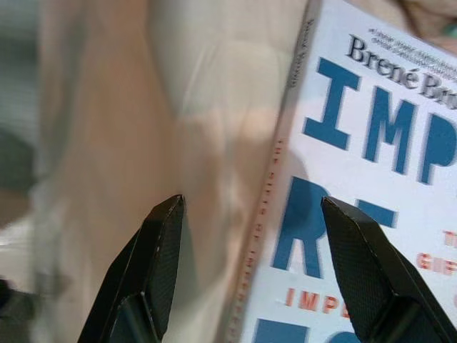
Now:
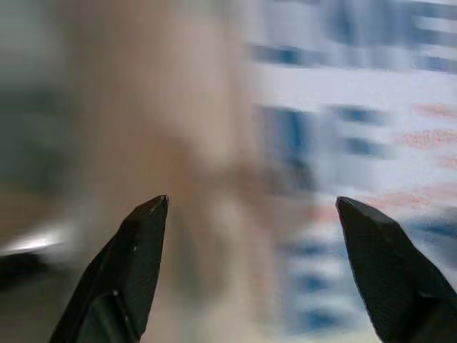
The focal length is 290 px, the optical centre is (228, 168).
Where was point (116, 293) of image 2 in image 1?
on the gripper
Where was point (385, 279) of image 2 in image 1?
on the gripper
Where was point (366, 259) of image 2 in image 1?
on the gripper
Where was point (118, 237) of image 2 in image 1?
on the gripper
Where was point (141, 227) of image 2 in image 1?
on the gripper
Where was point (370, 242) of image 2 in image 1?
on the gripper
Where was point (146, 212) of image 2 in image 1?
on the gripper
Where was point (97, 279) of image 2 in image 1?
on the gripper
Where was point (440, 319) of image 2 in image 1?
on the gripper
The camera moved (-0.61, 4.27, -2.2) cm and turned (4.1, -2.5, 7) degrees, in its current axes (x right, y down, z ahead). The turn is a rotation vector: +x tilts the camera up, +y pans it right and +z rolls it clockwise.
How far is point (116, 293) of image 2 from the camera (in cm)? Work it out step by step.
In image 1: it moves with the camera, so can't triangulate
Depth ~ 6.3 cm
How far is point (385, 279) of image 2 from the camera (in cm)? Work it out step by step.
In image 1: it moves with the camera, so can't triangulate
Depth ~ 7.6 cm
